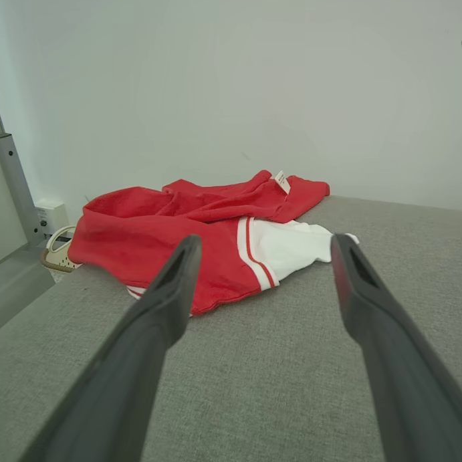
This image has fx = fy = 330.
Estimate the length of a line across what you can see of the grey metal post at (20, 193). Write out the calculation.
True size ~ 29.8 cm
Edge pixels: (1, 134), (37, 244)
Size in pixels = sqrt((37 - 1)**2 + (244 - 134)**2) = 116 px
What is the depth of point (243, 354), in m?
0.24
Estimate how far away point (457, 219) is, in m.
0.42
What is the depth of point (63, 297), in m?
0.31
